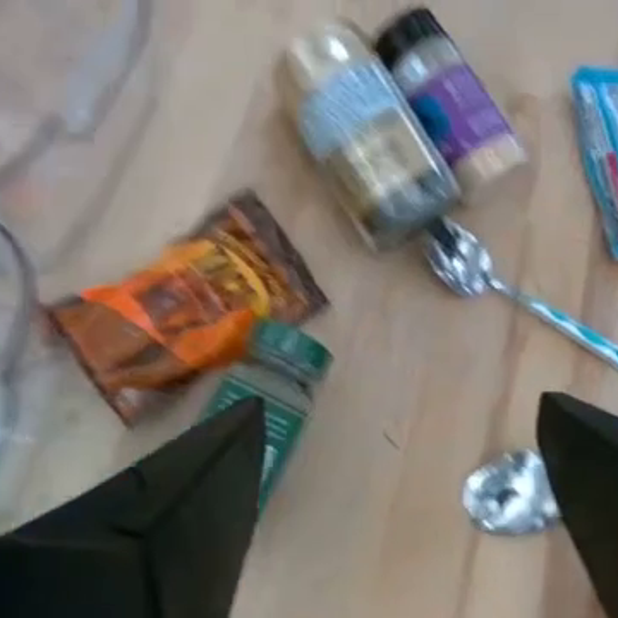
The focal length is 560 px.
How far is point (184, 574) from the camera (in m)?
0.069
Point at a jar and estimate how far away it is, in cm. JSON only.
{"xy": [287, 405], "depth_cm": 24.5}
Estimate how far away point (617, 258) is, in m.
0.353
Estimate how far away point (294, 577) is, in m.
0.268
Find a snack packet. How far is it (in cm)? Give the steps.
Location: (186, 304)
Edges: (84, 369), (290, 245)
Size in pixels = √((290 − 84)² + (369 − 245)²) = 240 px
Real size ≈ 12.0 cm
Depth = focal length × real size ÷ size in pixels = 560 × 12.0 ÷ 240 = 28.0 cm
